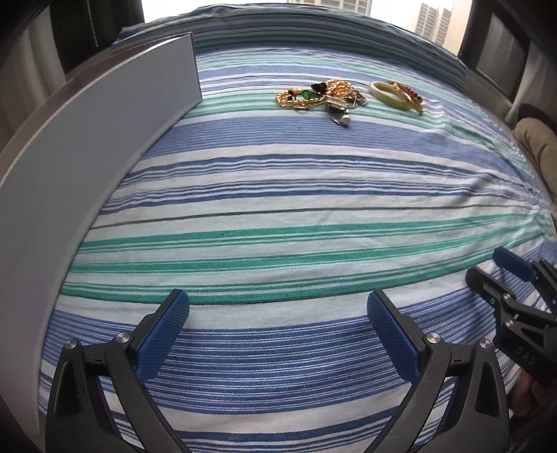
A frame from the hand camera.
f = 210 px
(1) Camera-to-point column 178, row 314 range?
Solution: 9.5cm
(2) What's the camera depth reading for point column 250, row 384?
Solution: 9.2cm
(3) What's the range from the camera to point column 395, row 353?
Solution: 7.1cm
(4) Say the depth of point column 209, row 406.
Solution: 8.3cm
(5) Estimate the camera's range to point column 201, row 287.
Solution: 11.9cm
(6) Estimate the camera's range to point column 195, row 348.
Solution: 10.1cm
